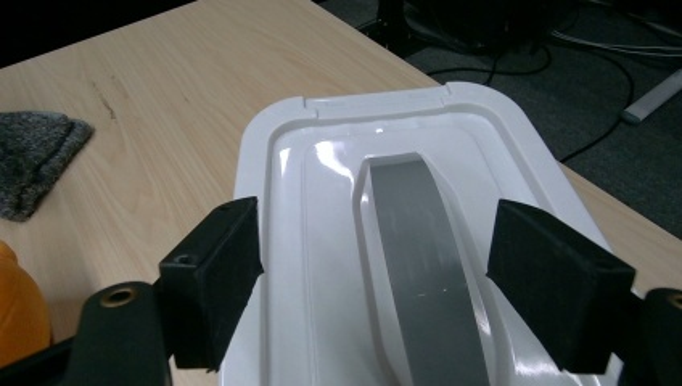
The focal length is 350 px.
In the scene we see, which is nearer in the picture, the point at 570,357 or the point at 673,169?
the point at 570,357

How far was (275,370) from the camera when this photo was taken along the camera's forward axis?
0.480 ft

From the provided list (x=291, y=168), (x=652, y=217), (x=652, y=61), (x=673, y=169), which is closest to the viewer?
(x=291, y=168)

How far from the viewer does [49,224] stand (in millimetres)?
329

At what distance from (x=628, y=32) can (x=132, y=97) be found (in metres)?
2.25

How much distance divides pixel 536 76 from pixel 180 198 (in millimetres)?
1671

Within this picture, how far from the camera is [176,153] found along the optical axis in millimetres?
377

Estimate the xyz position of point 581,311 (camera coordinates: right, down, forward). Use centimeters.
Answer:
(4.7, 2.3, 6.7)

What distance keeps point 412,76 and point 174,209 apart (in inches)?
12.60

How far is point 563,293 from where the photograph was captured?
7.2 cm

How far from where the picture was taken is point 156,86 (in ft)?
1.46

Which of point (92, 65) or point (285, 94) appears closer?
point (285, 94)

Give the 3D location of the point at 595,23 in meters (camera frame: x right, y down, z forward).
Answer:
(1.319, -0.878, 1.794)

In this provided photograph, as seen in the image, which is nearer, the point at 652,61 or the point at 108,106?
the point at 108,106

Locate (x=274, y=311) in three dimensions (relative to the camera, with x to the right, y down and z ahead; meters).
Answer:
(-0.030, 0.054, 0.159)

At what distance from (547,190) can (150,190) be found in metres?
0.34

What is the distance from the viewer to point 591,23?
1.79 meters

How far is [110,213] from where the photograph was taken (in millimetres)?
334

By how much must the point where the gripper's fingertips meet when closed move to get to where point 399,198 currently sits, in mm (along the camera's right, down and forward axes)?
(14, -4, 26)

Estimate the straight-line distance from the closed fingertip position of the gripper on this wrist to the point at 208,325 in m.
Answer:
0.06

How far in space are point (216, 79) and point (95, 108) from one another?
0.483 feet

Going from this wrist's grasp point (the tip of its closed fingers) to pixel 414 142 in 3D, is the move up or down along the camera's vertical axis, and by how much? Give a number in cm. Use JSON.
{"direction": "up", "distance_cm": 3.7}

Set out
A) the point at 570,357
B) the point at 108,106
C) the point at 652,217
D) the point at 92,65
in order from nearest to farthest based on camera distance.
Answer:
the point at 570,357 → the point at 108,106 → the point at 92,65 → the point at 652,217

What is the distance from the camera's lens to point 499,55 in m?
1.64

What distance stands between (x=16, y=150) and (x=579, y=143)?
1570mm

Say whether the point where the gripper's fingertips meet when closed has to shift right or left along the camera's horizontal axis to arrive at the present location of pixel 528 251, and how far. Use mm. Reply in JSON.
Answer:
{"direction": "right", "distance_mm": 36}

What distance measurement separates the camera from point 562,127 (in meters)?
1.36
